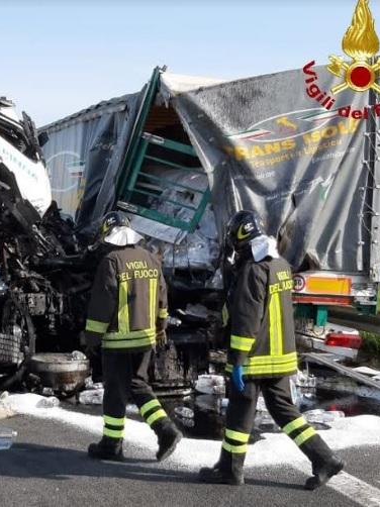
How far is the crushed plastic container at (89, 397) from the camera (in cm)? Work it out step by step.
Edge pixels: (78, 397), (103, 396)
Actual size ≈ 23.3 cm
Apparent size = √((103 - 78)² + (397 - 396)²) = 25 px
Focal length ≈ 670 px
Depth = focal length · actual size / apparent size = 670 · 23.3 / 25 = 624.4 cm
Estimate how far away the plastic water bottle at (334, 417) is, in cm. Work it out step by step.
Edge pixels: (323, 416), (345, 415)
Actual size ≈ 18.7 cm
Apparent size = √((345 - 323)² + (416 - 415)²) = 22 px
Depth = focal length · actual size / apparent size = 670 · 18.7 / 22 = 569.5 cm
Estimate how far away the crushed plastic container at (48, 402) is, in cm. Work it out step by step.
Edge pixels: (36, 404), (59, 403)
Actual size ≈ 21.2 cm
Apparent size = √((59 - 36)² + (404 - 403)²) = 23 px
Depth = focal length · actual size / apparent size = 670 · 21.2 / 23 = 617.6 cm
